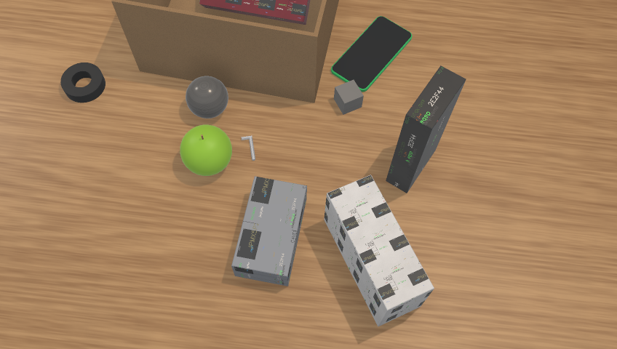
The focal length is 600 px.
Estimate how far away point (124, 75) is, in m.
1.010
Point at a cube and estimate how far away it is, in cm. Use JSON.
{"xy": [348, 97], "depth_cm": 95.7}
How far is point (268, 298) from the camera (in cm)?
84.9
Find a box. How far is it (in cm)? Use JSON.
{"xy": [270, 231], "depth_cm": 83.9}
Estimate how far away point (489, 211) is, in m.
0.911
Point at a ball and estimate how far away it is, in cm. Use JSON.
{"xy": [207, 97], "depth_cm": 92.1}
